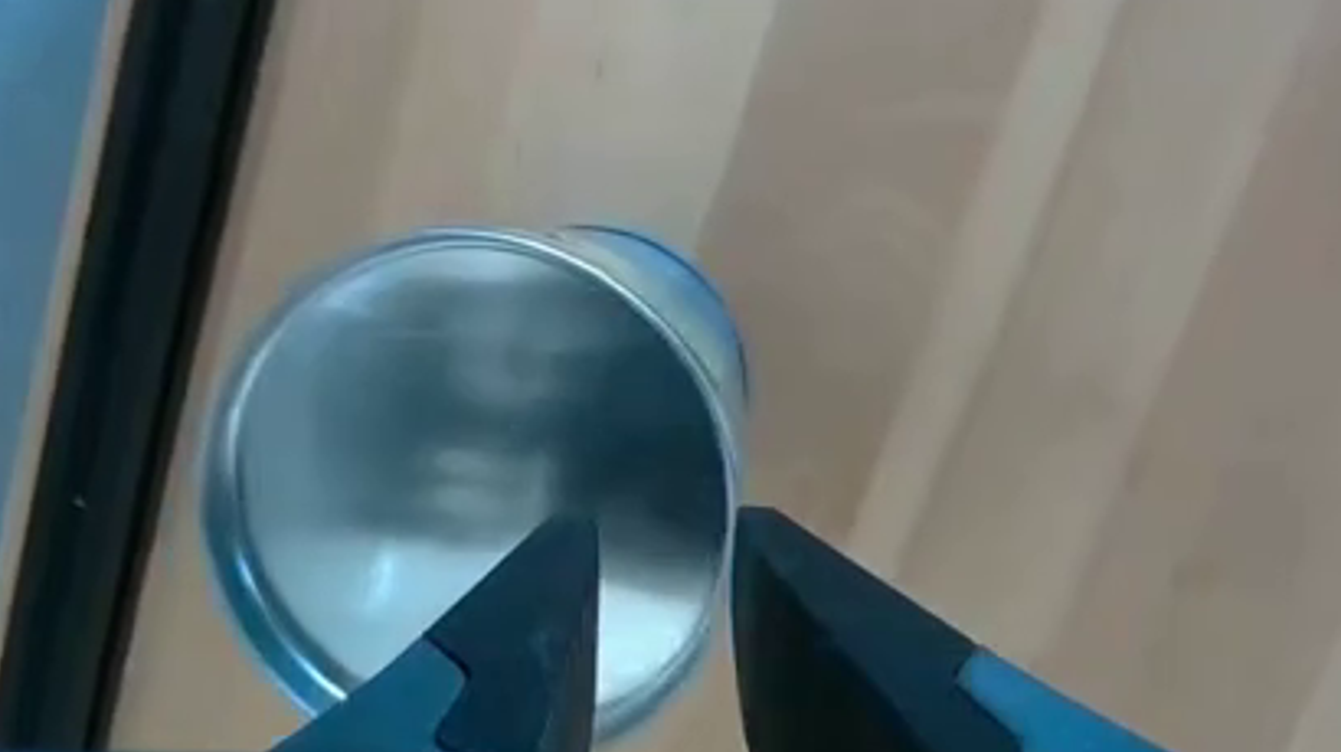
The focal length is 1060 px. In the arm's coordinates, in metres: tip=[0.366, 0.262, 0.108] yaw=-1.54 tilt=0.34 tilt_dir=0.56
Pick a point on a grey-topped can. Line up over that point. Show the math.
Grey-topped can: pixel (475, 528)
Where the gripper would land: (674, 516)
Gap right in the image ≈ -0.026 m
Gap up in the image ≈ -0.002 m
Image right, in the arm's axes = (cos(yaw), sin(yaw)) = (cos(-1.54), sin(-1.54)) = (0.031, -1.000)
Image up, in the arm's axes = (-sin(yaw), cos(yaw)) = (1.000, 0.031)
Move = gap right × image right + gap up × image up = -0.026 × (0.031, -1.000) + (-0.002) × (1.000, 0.031) = (-0.003, 0.026) m
New position = tip + move = (0.366, 0.262) + (-0.003, 0.026) = (0.363, 0.288) m
Length of the move = √((-0.003)² + 0.026²) = 0.026 m
Already lined up (within 0.02 m)? 0.026 ≥ 0.02, so no
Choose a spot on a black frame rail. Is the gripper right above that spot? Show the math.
Black frame rail: pixel (178, 259)
Where the gripper would land: (674, 516)
Gap right in the image ≈ -0.110 m
Gap up in the image ≈ 0.036 m
Image right, in the arm's axes = (cos(yaw), sin(yaw)) = (cos(-1.54), sin(-1.54)) = (0.031, -1.000)
Image up, in the arm's axes = (-sin(yaw), cos(yaw)) = (1.000, 0.031)
Move = gap right × image right + gap up × image up = -0.110 × (0.031, -1.000) + 0.036 × (1.000, 0.031) = (0.033, 0.111) m
New position = tip + move = (0.366, 0.262) + (0.033, 0.111) = (0.399, 0.373) m
Length of the move = √(0.033² + 0.111²) = 0.116 m
Lined up (within 0.02 m)? 0.116 ≥ 0.02, so no
